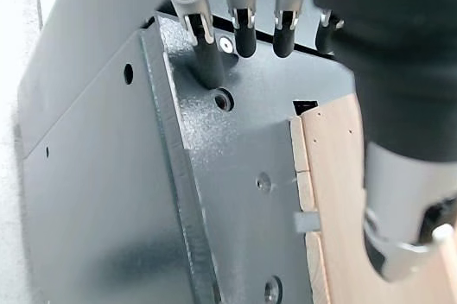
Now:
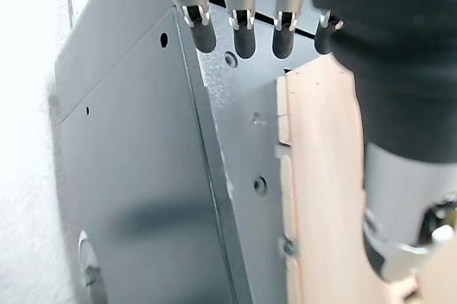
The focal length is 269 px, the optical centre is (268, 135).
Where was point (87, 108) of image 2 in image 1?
[47, 149]
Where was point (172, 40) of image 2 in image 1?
[139, 75]
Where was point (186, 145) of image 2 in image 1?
[160, 229]
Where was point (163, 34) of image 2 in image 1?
[128, 67]
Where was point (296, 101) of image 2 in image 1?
[317, 152]
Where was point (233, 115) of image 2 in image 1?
[230, 184]
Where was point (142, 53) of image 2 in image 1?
[104, 88]
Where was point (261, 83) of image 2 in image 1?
[268, 127]
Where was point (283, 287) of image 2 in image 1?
out of view
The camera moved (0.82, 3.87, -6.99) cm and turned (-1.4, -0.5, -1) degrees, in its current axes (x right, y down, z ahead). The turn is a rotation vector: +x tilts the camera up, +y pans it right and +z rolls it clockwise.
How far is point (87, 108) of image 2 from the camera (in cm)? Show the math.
Match in image 1: (47, 149)
Lens distortion: small
Corrected for the turn = (47, 149) rotated by (1.4, 0.5, 1) degrees = (51, 139)
Parallax in x = 51 − 87 = -36 px
Pixels from centre = 51 − 268 = -217 px
Depth = (focal length × move right − pixels from centre × move ahead) ÷ parallax = (269 × 0.82 − (-217) × (-6.99)) ÷ (-36) = (220.58 − 1516.83) ÷ (-36) = -1296.25 ÷ (-36) = 36.0 cm
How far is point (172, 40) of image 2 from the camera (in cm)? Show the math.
Match in image 1: (139, 75)
Lens distortion: small
Corrected for the turn = (139, 75) rotated by (1.4, 0.5, 1) degrees = (142, 66)
Parallax in x = 142 − 172 = -30 px
Pixels from centre = 142 − 268 = -126 px
Depth = (focal length × move right − pixels from centre × move ahead) ÷ parallax = (269 × 0.82 − (-126) × (-6.99)) ÷ (-30) = (220.58 − 880.74) ÷ (-30) = -660.16 ÷ (-30) = 22.0 cm
